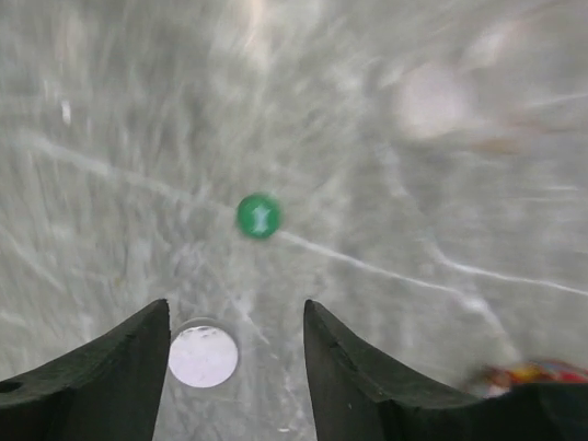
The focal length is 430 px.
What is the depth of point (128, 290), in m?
0.310
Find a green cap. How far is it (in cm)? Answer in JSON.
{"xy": [257, 210], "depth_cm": 28.9}
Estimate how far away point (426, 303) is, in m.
0.336
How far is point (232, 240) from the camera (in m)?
0.306
